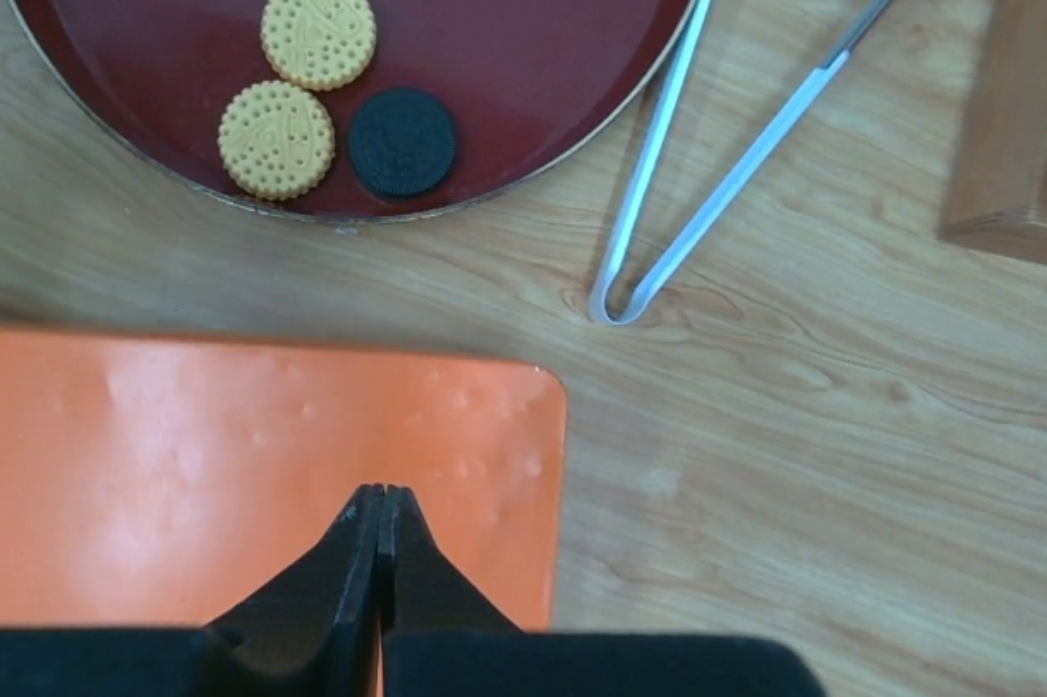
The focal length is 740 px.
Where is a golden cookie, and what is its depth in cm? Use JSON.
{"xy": [318, 33], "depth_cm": 30.5}
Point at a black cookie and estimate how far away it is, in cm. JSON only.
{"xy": [404, 136], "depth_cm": 30.8}
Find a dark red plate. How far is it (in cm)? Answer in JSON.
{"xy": [536, 64], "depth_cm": 31.8}
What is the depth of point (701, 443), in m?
0.332
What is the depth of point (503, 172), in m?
0.320
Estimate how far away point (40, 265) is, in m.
0.323
